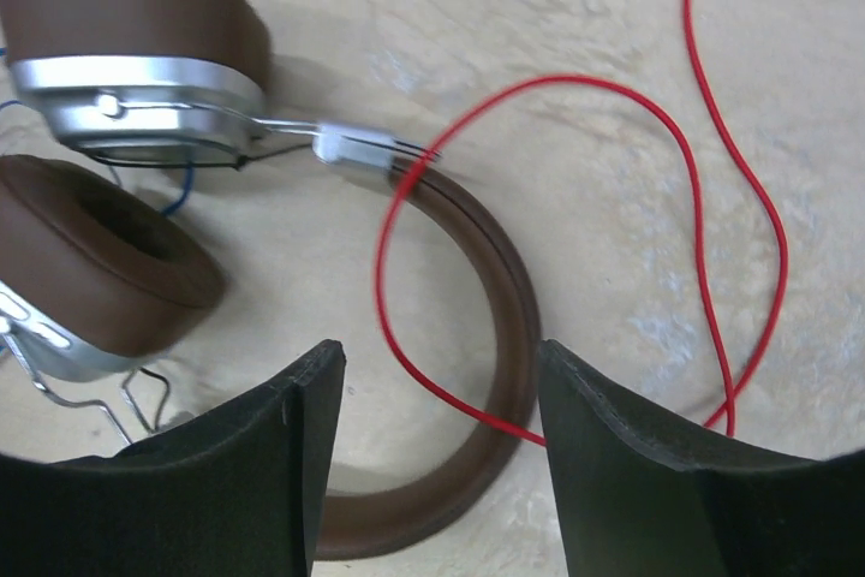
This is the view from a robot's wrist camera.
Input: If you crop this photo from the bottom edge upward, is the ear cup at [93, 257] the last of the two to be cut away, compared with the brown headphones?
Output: no
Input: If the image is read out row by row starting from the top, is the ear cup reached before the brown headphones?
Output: no
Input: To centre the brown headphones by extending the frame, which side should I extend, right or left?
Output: left
